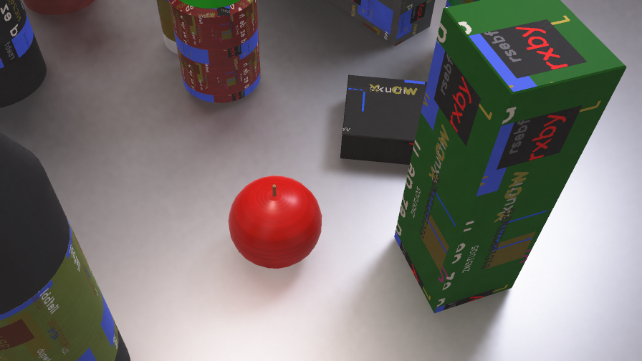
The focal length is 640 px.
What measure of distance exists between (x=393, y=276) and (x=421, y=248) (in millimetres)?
40

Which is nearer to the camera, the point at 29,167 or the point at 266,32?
the point at 29,167

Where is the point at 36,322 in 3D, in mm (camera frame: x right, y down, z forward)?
(-131, 66, 295)

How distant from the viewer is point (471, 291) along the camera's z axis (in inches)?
17.51

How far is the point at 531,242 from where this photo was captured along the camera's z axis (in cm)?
41.8

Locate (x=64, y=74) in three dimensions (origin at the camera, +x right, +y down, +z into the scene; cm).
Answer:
(-24.1, -9.9, 59.7)

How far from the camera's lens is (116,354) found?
382 millimetres

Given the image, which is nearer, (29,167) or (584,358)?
(29,167)

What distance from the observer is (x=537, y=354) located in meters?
0.43

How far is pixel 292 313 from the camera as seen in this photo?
0.45 m

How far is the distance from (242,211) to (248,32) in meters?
0.17

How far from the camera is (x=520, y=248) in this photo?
1.374 feet

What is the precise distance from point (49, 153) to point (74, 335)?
0.26 meters

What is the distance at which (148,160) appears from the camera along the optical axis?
0.53 metres

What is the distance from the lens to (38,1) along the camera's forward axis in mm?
644

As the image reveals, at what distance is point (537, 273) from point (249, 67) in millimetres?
293

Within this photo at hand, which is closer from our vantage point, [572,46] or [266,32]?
[572,46]
